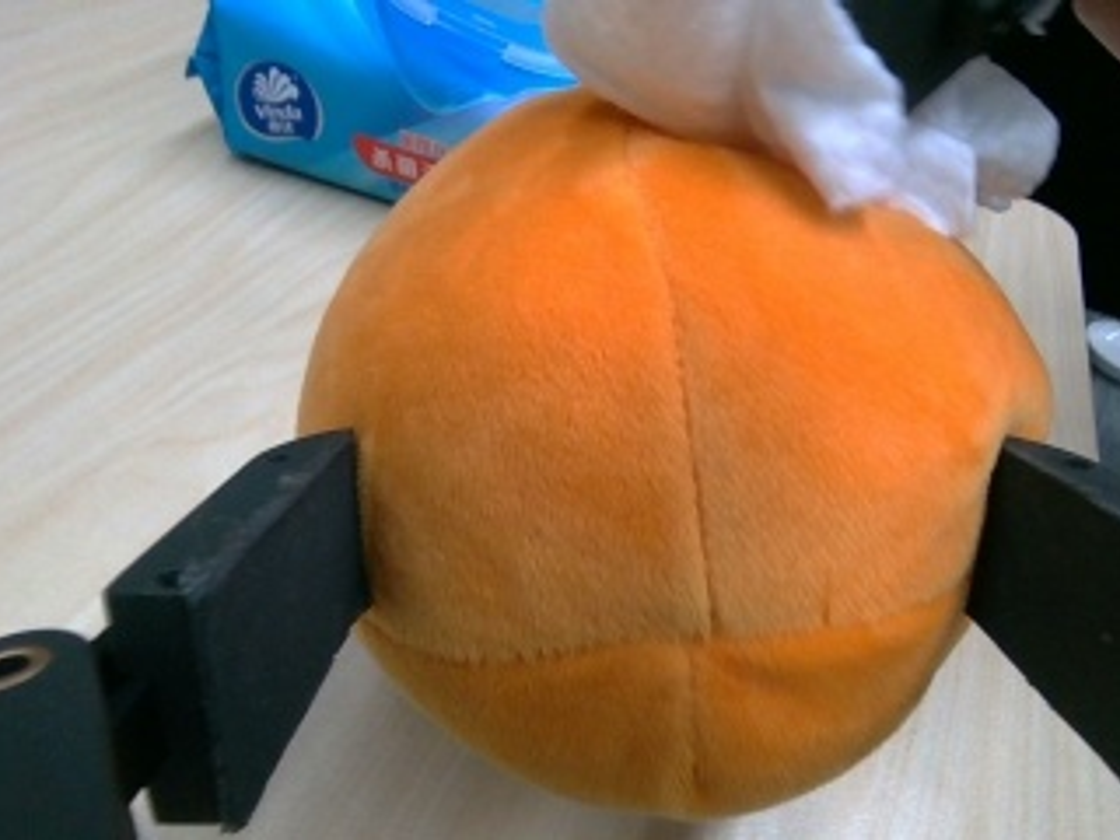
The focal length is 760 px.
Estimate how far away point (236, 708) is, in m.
0.06
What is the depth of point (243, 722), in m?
0.07
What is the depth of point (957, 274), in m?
0.09
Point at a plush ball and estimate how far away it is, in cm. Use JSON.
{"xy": [684, 383], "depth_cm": 7.3}
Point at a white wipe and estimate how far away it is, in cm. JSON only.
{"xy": [750, 75], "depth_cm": 9.0}
